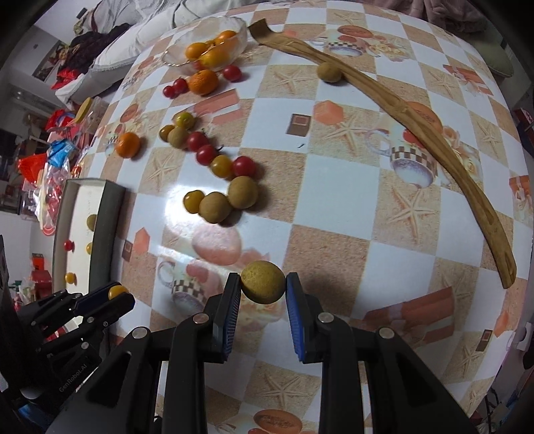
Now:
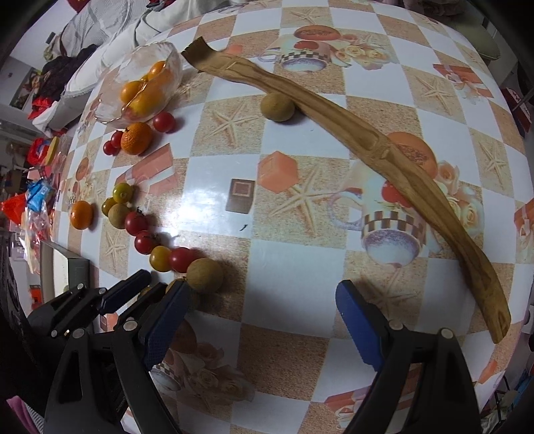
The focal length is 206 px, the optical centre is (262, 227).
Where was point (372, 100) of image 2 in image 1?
[395, 80]
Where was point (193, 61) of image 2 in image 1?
[256, 36]
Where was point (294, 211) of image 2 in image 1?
[341, 138]
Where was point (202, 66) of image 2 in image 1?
[264, 41]
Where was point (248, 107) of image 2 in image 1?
[304, 72]
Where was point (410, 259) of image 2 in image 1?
[427, 184]
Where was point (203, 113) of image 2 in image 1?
[266, 71]
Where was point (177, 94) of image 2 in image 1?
[240, 57]
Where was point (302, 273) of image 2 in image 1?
[347, 181]
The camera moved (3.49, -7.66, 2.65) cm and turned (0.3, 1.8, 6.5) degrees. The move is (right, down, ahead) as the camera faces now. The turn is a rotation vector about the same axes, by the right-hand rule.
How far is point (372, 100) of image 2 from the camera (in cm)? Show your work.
Same point in image 1: (395, 80)
Lens distortion: too large to triangulate
Depth: about 13.0 cm
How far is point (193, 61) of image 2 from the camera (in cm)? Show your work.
Same point in image 1: (256, 36)
Lens distortion: too large to triangulate
Depth: about 17.4 cm
